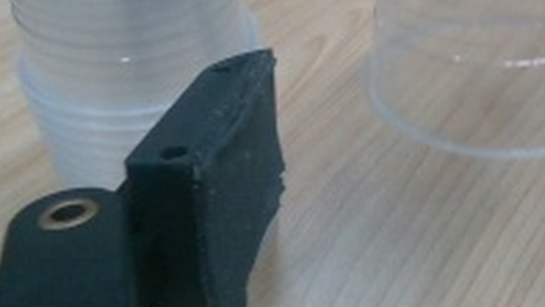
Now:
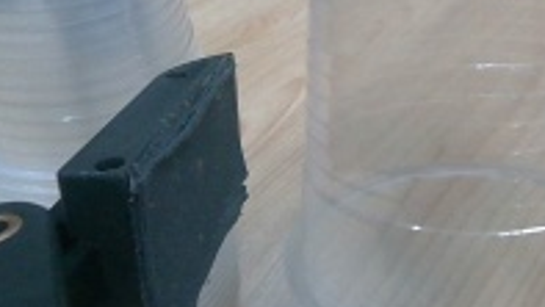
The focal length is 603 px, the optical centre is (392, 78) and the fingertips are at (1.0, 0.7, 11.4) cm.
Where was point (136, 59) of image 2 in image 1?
[190, 4]
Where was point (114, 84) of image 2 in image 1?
[169, 27]
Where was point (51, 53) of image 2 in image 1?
out of view
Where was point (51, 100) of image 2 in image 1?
[112, 42]
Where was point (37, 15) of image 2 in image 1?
out of view
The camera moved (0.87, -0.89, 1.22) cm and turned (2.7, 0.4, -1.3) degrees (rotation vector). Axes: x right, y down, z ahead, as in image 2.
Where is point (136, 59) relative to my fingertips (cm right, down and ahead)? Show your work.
Same point in image 1: (190, 4)
Lens distortion: small
Corrected for the turn = (190, 4) rotated by (-2.7, -0.4, 1.3) degrees = (188, 28)
Disparity in x = 188 - 136 = 52 px
Pixels from centre = 188 - 392 = -204 px
Depth = (focal length · move right - pixels from centre · move ahead) / disparity = (603 · 0.87 - (-204) · 1.22) / 52 = (524.61 - (-248.88)) / 52 = 773.49 / 52 = 14.9 cm
Right of the camera = (x - centre x) · depth / focal length = (136 - 392) · 14.9 / 603 = -6.3 cm
Down from the camera = (y - centre y) · depth / focal length = (59 - 78) · 14.9 / 603 = -0.5 cm
From the fingertips = (right, down, depth) - fingertips = (-6.3, -0.5, 14.9) - (1.0, 0.7, 11.4) = (-7.3, -1.2, 3.5) cm
Between the fingers? no
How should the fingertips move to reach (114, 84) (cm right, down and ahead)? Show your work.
Same point in image 1: (169, 27)
Lens distortion: small
Corrected for the turn = (169, 27) rotated by (-2.7, -0.4, 1.3) degrees = (166, 50)
Disparity in x = 166 - 114 = 52 px
Pixels from centre = 166 - 392 = -226 px
Depth = (focal length · move right - pixels from centre · move ahead) / disparity = (603 · 0.87 - (-226) · 1.22) / 52 = (524.61 - (-275.72)) / 52 = 800.33 / 52 = 15.4 cm
Right of the camera = (x - centre x) · depth / focal length = (114 - 392) · 15.4 / 603 = -7.1 cm
Down from the camera = (y - centre y) · depth / focal length = (84 - 78) · 15.4 / 603 = 0.2 cm
From the fingertips = (right, down, depth) - fingertips = (-7.1, 0.2, 15.4) - (1.0, 0.7, 11.4) = (-8.1, -0.5, 4.0) cm
Between the fingers? no
